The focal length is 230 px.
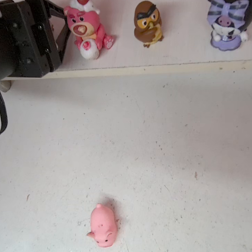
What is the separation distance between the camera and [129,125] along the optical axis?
336 millimetres

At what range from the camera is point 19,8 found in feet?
0.740

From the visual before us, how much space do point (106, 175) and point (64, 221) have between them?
3.38 inches

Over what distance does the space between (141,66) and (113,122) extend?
93 millimetres

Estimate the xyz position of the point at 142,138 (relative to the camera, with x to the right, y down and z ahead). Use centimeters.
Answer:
(2.2, 1.8, 32.3)

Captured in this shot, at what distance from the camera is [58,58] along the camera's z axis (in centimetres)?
27.0

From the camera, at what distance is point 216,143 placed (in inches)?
11.51

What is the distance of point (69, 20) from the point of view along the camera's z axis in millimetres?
276

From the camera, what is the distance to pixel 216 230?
259mm

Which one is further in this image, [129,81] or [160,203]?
[129,81]

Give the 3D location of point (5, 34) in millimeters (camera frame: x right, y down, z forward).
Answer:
(-119, -82, 235)

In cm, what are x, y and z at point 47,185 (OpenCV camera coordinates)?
(-11.9, 8.5, 34.2)

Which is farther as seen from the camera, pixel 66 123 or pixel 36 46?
pixel 66 123

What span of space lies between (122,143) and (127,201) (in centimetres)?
7.7

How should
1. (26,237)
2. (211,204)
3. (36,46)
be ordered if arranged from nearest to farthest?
(36,46)
(211,204)
(26,237)

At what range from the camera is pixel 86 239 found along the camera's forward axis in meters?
0.299

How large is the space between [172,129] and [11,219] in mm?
272

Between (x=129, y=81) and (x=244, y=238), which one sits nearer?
(x=244, y=238)

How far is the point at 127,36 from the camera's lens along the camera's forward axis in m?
0.303

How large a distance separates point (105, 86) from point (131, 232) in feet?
0.672

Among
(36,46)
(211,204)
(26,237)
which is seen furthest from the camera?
(26,237)

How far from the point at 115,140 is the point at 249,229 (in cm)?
19.6

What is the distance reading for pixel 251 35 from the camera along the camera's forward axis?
0.255 metres
